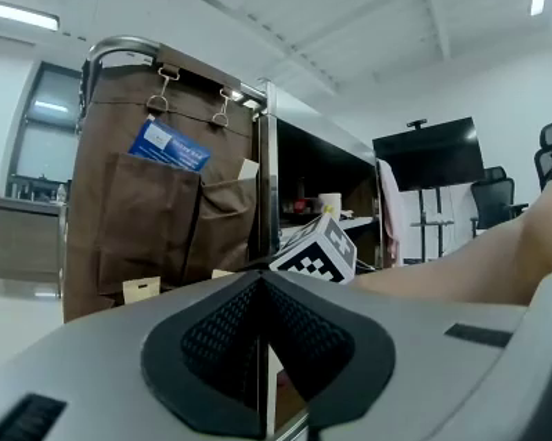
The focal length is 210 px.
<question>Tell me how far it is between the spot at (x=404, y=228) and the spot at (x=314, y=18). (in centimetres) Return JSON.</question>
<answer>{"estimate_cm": 258}</answer>
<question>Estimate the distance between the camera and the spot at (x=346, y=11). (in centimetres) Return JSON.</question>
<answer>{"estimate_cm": 163}</answer>
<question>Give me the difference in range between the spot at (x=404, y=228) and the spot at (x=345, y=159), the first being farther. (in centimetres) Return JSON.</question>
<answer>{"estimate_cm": 42}</answer>
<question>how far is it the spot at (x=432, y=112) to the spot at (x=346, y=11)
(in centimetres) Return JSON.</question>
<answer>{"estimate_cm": 200}</answer>
